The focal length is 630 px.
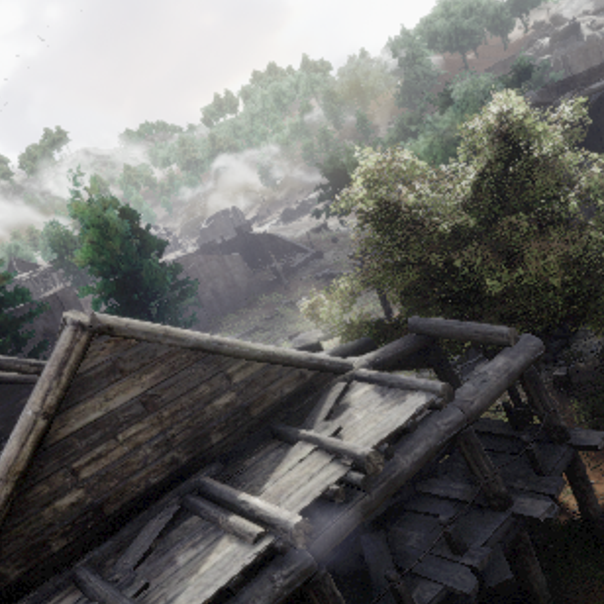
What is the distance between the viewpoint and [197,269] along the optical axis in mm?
54147

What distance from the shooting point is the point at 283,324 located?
46383 mm

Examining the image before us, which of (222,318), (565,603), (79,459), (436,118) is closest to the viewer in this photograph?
(79,459)

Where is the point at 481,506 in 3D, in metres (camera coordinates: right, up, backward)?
(3.50, -3.99, -11.59)

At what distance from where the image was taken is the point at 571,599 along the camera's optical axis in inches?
466

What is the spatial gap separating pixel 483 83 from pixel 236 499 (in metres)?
32.3

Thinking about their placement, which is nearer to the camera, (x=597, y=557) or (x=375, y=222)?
(x=597, y=557)

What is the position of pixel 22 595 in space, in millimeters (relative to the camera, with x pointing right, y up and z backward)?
(-3999, -4194, -8510)

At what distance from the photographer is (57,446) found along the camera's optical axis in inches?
358

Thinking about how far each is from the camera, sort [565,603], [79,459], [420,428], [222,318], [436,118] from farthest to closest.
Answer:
[222,318]
[436,118]
[565,603]
[420,428]
[79,459]

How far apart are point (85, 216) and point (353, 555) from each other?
2042 centimetres

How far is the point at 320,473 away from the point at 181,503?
7.43 ft

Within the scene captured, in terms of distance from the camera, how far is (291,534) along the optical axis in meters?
8.22

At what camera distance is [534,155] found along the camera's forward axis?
16.5 m

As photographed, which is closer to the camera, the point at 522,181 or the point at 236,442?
the point at 236,442

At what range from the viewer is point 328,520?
352 inches

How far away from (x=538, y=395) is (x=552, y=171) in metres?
5.75

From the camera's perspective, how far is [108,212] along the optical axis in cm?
2718

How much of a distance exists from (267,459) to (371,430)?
6.04ft

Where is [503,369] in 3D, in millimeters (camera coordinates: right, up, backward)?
(3862, -1338, -11863)

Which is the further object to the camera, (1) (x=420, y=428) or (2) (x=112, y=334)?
(1) (x=420, y=428)

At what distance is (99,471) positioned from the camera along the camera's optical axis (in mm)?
9383

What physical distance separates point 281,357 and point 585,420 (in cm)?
1153
